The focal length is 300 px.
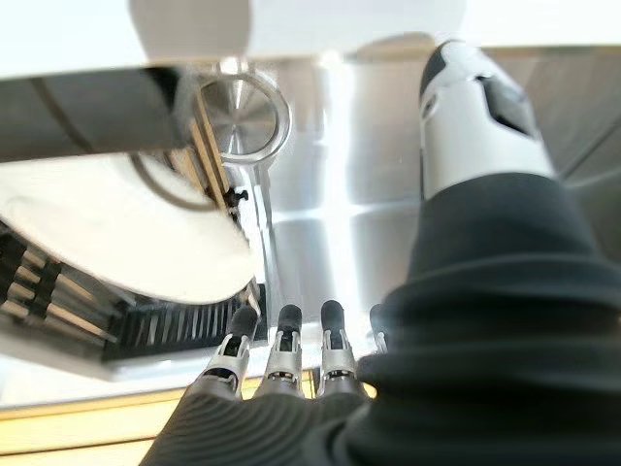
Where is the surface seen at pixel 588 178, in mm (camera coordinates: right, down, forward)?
(462, -100, 495)

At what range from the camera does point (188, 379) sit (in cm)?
42.0

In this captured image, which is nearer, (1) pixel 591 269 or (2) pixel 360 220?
(1) pixel 591 269

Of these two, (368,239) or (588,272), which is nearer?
(588,272)

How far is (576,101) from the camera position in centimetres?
41.7

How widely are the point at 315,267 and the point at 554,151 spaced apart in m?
0.432

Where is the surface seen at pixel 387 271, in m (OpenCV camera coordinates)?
(0.115, 0.049, 0.438)

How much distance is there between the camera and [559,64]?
371mm

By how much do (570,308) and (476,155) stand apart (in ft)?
0.113

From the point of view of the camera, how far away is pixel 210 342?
0.374 metres

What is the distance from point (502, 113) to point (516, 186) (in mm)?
21

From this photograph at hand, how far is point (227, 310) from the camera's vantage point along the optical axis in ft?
1.281

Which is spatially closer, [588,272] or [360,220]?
[588,272]

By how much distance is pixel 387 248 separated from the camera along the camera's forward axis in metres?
0.456

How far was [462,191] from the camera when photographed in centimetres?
6.1

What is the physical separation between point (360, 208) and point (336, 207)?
40mm

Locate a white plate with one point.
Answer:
[126,243]

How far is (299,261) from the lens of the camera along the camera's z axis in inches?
17.53
